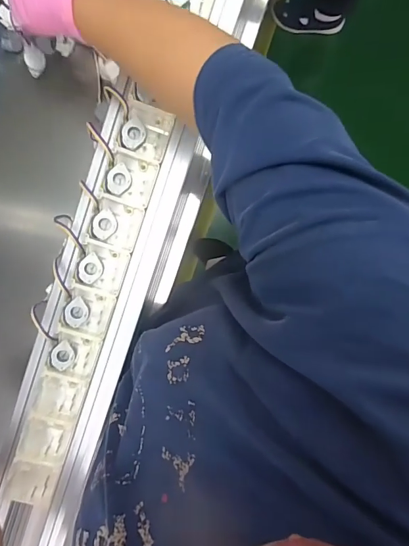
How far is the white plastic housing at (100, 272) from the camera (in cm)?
42.3
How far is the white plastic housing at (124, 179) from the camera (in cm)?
41.7
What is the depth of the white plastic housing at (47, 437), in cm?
43.4
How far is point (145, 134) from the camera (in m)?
0.41
